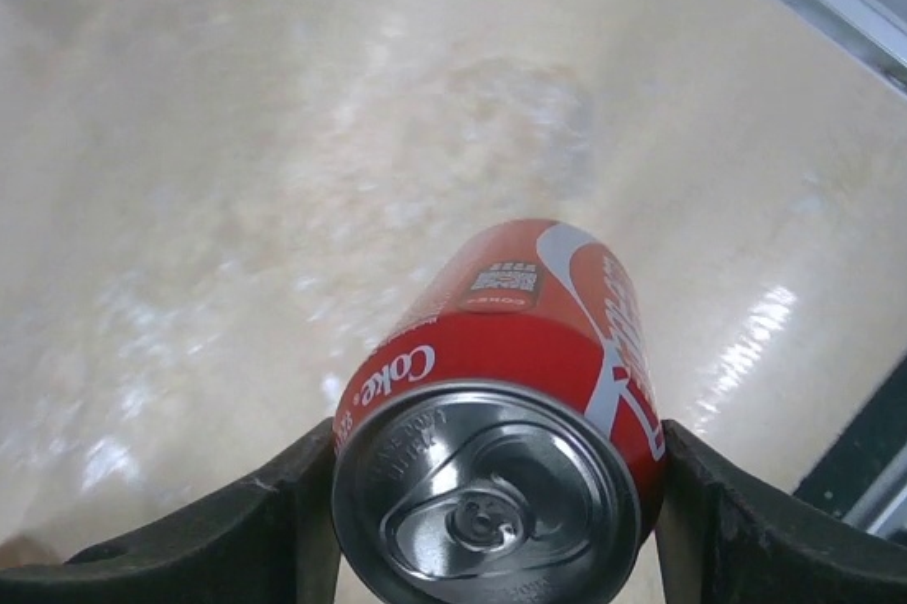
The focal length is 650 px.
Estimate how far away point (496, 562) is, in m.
0.114
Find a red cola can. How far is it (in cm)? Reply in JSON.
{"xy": [502, 443], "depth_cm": 10.7}
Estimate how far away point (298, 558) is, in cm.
10.8
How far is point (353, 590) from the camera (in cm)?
32.5
